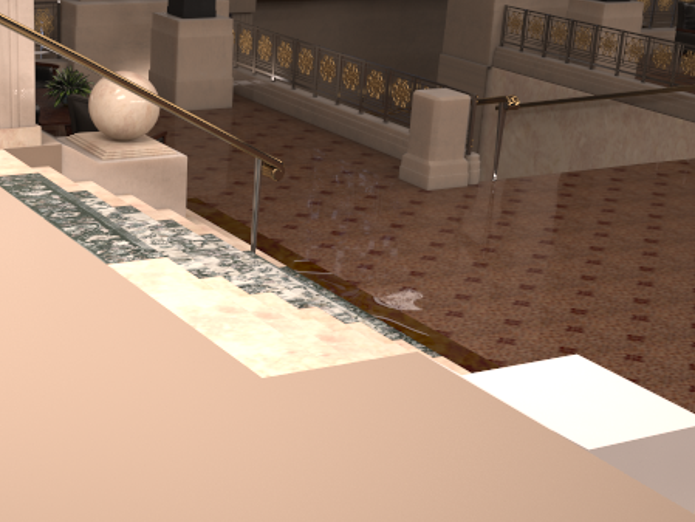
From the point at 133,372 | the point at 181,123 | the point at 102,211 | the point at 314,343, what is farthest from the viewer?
the point at 181,123

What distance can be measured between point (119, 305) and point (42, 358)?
2.38ft

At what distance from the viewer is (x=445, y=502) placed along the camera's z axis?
15.0 ft

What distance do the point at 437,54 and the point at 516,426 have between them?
22734 mm

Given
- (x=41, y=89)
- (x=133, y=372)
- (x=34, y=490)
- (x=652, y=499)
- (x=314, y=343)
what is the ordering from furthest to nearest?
(x=41, y=89)
(x=314, y=343)
(x=133, y=372)
(x=652, y=499)
(x=34, y=490)

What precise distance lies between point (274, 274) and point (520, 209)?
13.3 ft

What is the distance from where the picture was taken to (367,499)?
4.54 meters

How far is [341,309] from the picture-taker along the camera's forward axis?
8.31 metres

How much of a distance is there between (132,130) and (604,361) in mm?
3558

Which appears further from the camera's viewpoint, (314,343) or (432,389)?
(314,343)

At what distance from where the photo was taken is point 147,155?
950cm

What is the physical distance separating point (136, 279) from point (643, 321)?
4.16 meters

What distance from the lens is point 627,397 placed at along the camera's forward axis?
5.97m

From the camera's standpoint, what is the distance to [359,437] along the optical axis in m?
5.00

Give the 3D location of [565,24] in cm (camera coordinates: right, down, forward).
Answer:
(278, -303, 1844)

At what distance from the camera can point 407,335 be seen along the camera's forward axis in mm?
8831

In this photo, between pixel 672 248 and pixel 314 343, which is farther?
pixel 672 248

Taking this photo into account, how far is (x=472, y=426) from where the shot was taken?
518 centimetres

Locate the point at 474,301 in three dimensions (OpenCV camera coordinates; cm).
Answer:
(86, 29, 956)

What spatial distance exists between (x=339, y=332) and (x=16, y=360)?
84.0 inches

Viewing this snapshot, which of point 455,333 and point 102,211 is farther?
point 455,333

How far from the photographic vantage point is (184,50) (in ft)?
48.5

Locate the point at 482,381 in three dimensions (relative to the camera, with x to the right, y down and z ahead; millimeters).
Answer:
(582, 530, 6015)
